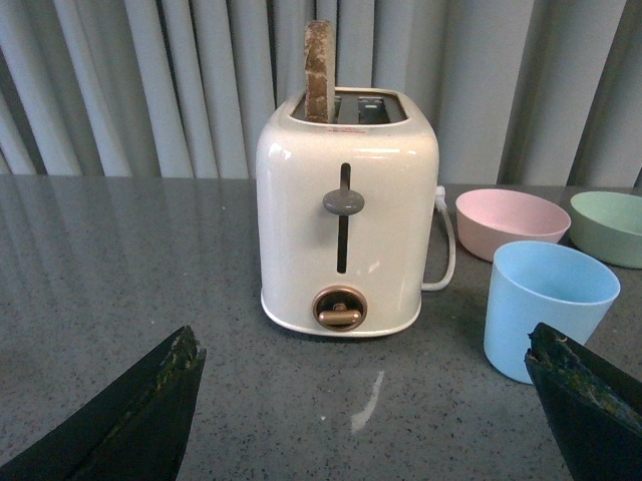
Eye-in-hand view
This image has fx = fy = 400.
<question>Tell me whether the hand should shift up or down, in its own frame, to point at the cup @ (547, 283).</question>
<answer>You'd move down.</answer>
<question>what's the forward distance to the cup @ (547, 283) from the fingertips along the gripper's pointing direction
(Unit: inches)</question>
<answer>The cup @ (547, 283) is 6.6 in ahead.</answer>
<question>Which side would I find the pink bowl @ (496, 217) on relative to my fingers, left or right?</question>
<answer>Right, no doubt.</answer>
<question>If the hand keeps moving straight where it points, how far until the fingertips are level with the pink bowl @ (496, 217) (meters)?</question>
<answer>About 0.364 m, forward only.</answer>
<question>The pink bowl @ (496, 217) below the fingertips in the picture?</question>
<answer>No.</answer>
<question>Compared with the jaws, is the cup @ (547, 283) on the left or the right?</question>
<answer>The answer is right.</answer>
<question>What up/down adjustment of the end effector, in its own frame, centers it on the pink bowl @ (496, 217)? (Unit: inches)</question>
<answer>Shift 5.7 in down.</answer>
